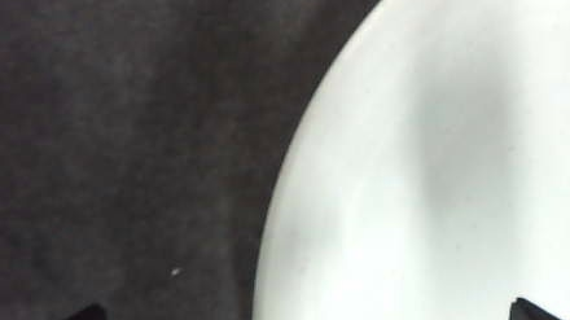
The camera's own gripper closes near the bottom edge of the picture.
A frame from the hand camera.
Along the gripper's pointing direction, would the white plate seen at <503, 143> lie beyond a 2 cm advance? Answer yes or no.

Yes

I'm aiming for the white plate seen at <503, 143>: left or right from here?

Right

